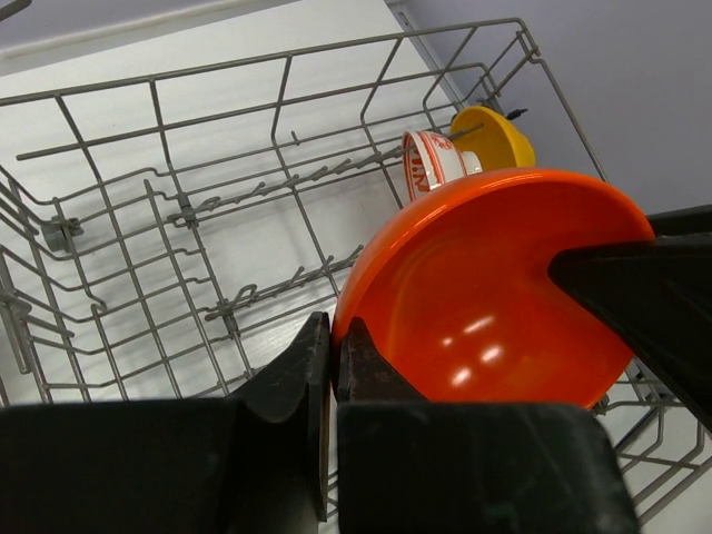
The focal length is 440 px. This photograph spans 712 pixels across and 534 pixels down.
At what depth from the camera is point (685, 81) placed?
406mm

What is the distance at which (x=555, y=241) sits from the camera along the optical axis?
0.151m

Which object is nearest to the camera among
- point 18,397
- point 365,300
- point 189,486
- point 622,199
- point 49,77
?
point 189,486

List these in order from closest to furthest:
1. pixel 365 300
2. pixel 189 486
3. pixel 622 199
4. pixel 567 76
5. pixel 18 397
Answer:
pixel 189 486
pixel 622 199
pixel 365 300
pixel 18 397
pixel 567 76

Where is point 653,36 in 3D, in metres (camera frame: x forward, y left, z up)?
(0.411, -0.281, 0.226)

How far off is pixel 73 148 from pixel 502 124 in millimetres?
367

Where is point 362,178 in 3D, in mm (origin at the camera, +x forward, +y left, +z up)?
(499, -3, 108)

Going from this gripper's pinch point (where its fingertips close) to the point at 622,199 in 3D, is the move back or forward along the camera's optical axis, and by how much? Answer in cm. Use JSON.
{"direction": "back", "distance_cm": 2.8}

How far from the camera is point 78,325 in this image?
38.8 cm

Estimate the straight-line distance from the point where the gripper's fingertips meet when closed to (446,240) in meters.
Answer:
0.047

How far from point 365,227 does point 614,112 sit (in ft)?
0.987

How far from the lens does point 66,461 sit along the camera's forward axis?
0.102 feet

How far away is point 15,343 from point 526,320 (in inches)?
10.61

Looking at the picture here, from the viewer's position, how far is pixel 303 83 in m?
0.520

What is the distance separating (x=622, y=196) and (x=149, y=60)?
0.513m

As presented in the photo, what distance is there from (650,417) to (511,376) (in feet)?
1.631

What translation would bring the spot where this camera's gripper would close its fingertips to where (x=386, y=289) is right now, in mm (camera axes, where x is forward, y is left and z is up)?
(7, -16, 10)

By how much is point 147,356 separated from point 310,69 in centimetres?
37.6

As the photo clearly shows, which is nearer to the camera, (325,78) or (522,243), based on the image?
(522,243)

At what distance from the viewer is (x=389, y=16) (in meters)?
0.598

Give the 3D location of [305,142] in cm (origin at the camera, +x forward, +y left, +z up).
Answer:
(50.0, 6.2, 15.0)

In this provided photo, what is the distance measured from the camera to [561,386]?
0.552 ft

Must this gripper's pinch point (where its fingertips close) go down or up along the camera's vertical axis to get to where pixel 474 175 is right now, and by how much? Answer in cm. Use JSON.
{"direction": "up", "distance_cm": 4.4}

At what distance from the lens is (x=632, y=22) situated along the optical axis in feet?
1.378

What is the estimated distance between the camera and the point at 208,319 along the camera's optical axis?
39.6 centimetres

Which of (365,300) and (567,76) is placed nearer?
(365,300)
